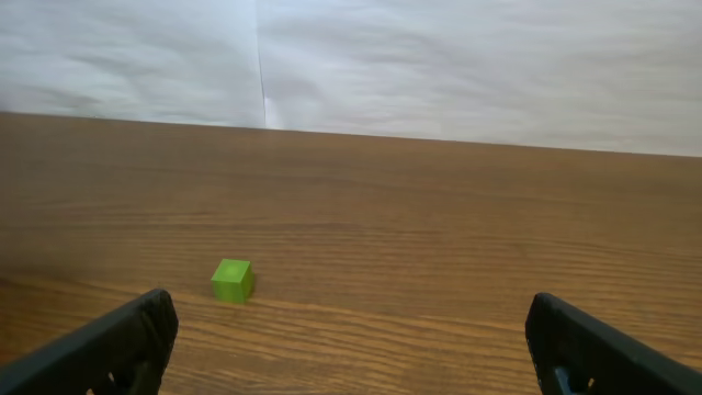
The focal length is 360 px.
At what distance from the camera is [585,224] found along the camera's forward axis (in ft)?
1.40

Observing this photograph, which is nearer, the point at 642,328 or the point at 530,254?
the point at 642,328

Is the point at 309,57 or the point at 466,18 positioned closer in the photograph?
the point at 466,18

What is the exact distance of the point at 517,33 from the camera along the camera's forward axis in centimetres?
53.0

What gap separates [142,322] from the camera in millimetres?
83

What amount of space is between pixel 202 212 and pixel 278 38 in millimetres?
313

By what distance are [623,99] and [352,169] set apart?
0.44 m

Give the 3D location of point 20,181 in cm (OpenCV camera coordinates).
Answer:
(-45.0, -2.7, 48.8)

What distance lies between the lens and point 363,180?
50.7 cm

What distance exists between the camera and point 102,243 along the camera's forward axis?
0.38 m

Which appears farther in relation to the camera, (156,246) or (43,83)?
(43,83)

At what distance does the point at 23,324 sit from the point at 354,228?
30.6cm

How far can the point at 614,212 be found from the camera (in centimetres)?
45.0

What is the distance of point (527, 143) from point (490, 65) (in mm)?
154

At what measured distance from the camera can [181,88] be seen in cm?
64.0

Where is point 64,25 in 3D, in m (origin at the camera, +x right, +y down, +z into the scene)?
(-0.482, -0.297, 0.603)

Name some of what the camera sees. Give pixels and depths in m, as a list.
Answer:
- green cube (231, 279): 0.308 m
- pale wall (440, 66): 0.569 m

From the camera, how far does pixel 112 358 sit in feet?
0.24
